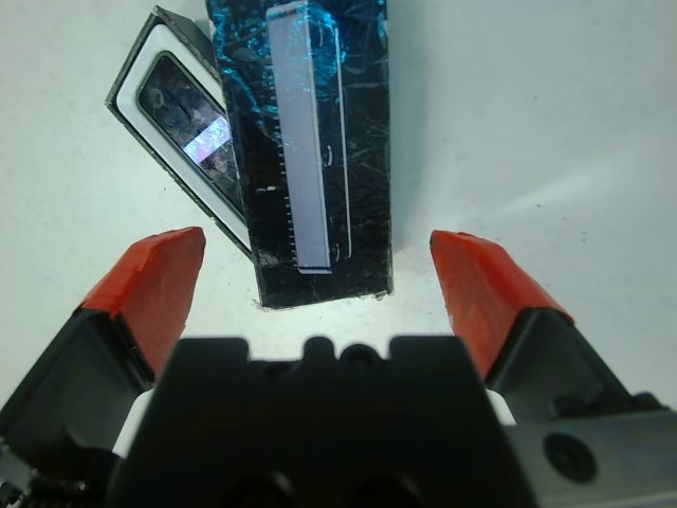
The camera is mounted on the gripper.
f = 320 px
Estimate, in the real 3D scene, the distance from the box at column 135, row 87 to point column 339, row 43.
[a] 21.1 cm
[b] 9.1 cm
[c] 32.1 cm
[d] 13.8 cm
[b]

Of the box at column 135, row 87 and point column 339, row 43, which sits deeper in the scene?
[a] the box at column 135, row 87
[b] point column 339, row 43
[a]

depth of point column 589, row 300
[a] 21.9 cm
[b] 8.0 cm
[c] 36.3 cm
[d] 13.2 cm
[d]

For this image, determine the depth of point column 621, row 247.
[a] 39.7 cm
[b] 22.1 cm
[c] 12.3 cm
[c]

